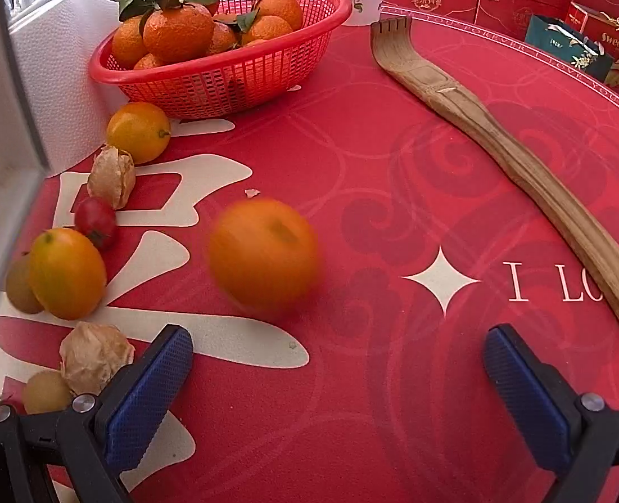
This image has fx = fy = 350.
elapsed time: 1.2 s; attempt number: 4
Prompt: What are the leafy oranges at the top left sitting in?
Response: The leafy oranges are in a red plastic basket.

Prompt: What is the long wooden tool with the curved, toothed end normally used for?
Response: Scratching your back

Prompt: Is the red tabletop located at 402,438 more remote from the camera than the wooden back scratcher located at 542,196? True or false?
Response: False

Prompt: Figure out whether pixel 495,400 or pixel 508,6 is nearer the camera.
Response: Pixel 495,400

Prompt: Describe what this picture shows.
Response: A gripper with two blue pads is over a red patterned surface holding fruit and a long wooden tool.

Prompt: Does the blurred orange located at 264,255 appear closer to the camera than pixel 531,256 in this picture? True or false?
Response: True

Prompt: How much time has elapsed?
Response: 1.2 s

